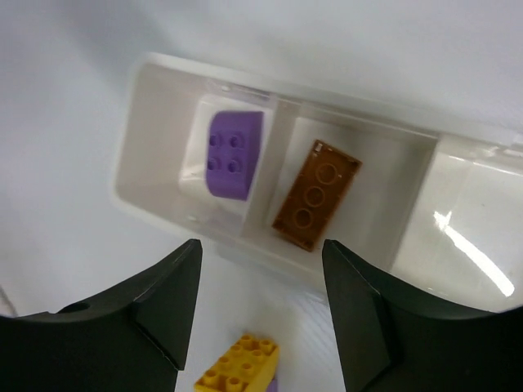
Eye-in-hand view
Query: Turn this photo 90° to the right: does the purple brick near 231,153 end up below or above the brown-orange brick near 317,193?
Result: Above
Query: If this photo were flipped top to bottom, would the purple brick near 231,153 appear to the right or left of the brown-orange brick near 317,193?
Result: Left
